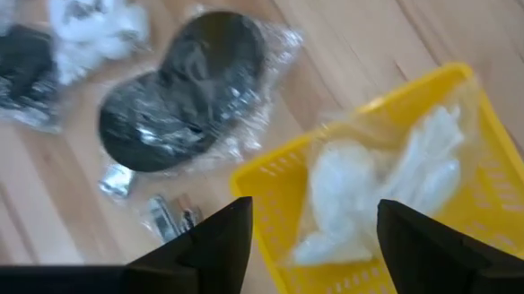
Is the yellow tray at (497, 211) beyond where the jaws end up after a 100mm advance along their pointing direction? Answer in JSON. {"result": false}
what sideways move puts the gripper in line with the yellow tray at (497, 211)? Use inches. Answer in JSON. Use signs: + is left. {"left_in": -4.8}
